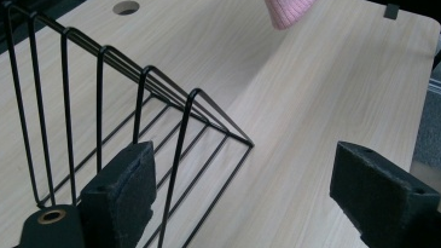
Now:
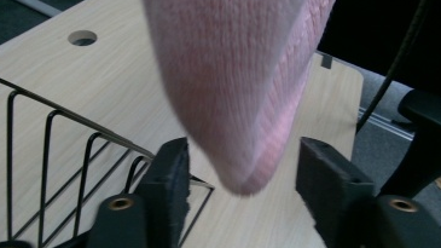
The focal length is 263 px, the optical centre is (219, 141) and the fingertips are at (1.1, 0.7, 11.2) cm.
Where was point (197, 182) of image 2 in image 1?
[235, 139]
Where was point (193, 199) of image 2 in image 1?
[228, 159]
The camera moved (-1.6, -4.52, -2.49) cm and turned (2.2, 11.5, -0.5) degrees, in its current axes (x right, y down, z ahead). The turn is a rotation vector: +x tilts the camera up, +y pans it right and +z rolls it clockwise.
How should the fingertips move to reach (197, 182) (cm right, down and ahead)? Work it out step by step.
Same point in image 1: (235, 139)
Lens distortion: small
Corrected for the turn = (235, 139) rotated by (-2.2, -11.5, 0.5) degrees = (182, 149)
Shift in y = 149 - 182 = -33 px
Pixels from centre = 149 - 141 = 8 px
Depth = (focal length * move down - pixels from centre * move ahead) / shift = (263 * (-4.52) - 8 * (-2.49)) / (-33) = (-1188.76 - (-19.92)) / (-33) = -1168.84 / (-33) = 35.4 cm
Right of the camera = (x - centre x) * depth / focal length = (197 - 219) * 35.4 / 263 = -3.0 cm
Down from the camera = (y - centre y) * depth / focal length = (182 - 141) * 35.4 / 263 = 5.5 cm
From the fingertips = (right, down, depth) - fingertips = (-3.0, 5.5, 35.4) - (1.1, 0.7, 11.2) = (-4.1, 4.8, 24.2) cm
Would closing now pinch that exact spot? no
